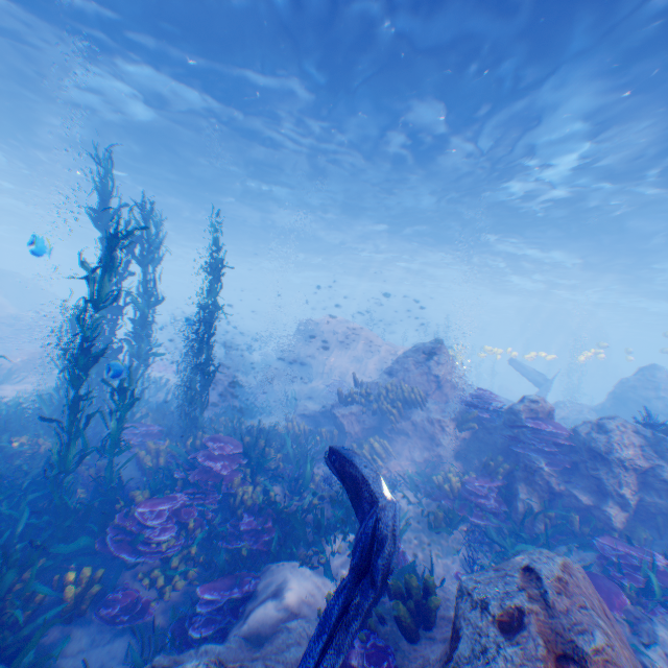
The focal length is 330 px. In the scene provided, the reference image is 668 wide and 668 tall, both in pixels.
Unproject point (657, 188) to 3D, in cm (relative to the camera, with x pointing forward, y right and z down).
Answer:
(1479, 1430, -645)

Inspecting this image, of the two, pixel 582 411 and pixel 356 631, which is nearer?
pixel 356 631

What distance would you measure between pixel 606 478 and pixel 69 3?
18.4m

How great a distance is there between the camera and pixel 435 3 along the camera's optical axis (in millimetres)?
8148

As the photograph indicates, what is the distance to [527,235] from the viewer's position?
22.3 m

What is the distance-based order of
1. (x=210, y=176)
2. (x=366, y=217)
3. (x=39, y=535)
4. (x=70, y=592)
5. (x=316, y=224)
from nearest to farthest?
(x=70, y=592), (x=39, y=535), (x=210, y=176), (x=366, y=217), (x=316, y=224)

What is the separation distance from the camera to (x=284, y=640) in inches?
170

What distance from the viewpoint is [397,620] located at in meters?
4.40

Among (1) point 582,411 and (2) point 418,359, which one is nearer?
(2) point 418,359

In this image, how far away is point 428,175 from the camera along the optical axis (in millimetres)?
16312

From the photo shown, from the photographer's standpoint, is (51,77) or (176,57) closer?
(176,57)

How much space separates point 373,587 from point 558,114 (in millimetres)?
14521

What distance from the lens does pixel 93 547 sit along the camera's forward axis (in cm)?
631

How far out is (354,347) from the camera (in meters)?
20.3

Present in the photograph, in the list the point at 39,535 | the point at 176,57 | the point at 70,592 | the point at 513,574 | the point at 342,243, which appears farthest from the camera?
the point at 342,243

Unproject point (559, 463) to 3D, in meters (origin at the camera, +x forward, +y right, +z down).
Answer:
(7.61, 5.15, 2.96)

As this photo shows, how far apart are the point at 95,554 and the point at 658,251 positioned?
104 ft

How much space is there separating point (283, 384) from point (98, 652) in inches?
624

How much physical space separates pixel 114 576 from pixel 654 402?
22.3 m

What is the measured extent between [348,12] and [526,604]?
40.4ft

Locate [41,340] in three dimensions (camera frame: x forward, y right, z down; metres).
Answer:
(21.45, -18.81, 0.44)

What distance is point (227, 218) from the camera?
27312mm

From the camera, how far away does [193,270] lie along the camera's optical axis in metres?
60.5
